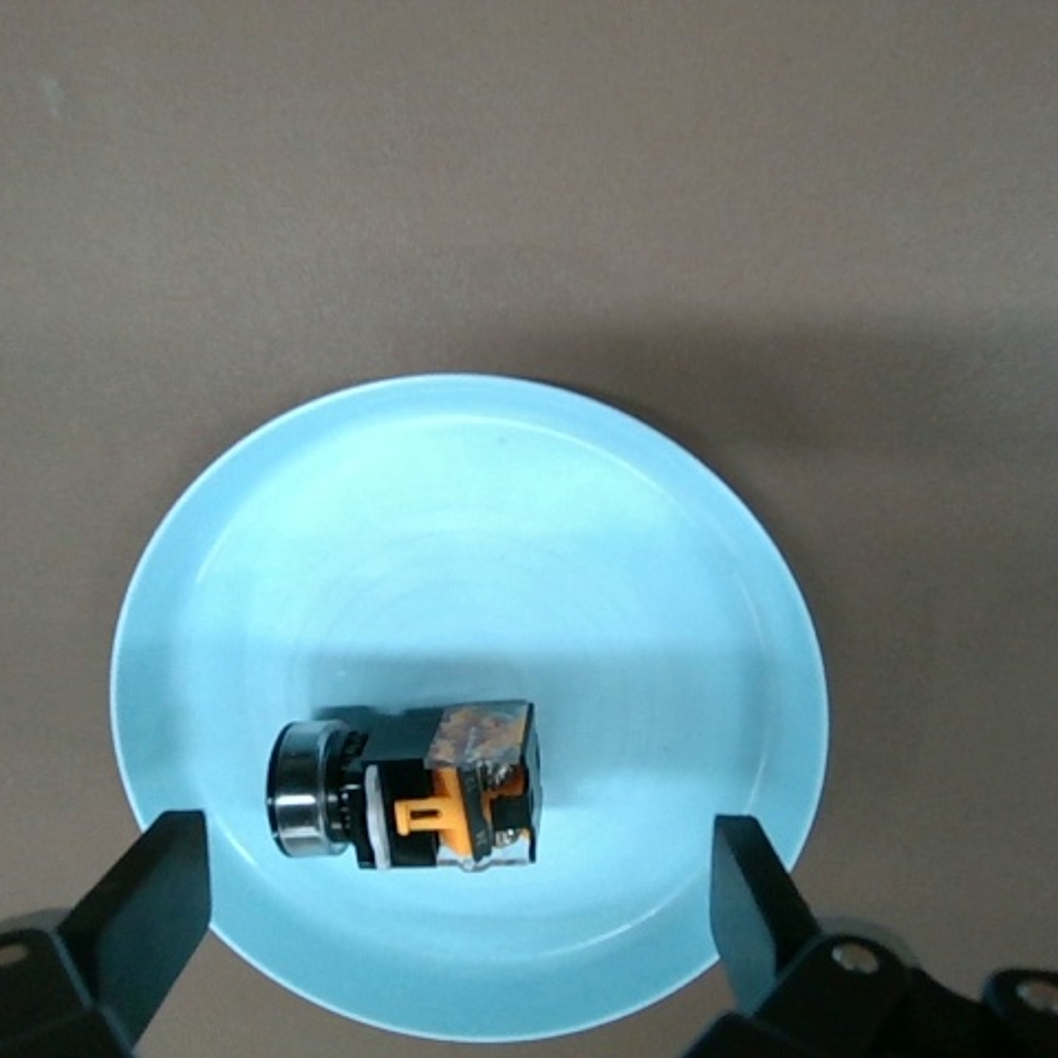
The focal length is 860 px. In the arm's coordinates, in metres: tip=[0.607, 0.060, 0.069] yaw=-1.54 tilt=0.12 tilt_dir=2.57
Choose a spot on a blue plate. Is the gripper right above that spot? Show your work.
Blue plate: pixel (435, 538)
Where the gripper would land: (483, 763)
Offset right in the image ≈ -0.014 m
Offset up in the image ≈ 0.049 m
Image right, in the arm's axes = (cos(yaw), sin(yaw)) = (cos(-1.54), sin(-1.54)) = (0.031, -1.000)
Image up, in the arm's axes = (-sin(yaw), cos(yaw)) = (1.000, 0.031)
Move = offset right × image right + offset up × image up = -0.014 × (0.031, -1.000) + 0.049 × (1.000, 0.031) = (0.049, 0.016) m
Target = tip + move = (0.607, 0.060) + (0.049, 0.016) = (0.656, 0.076) m
Distance to move = √(0.049² + 0.016²) = 0.052 m
Lined up (within 0.02 m)? 0.052 ≥ 0.02, so no
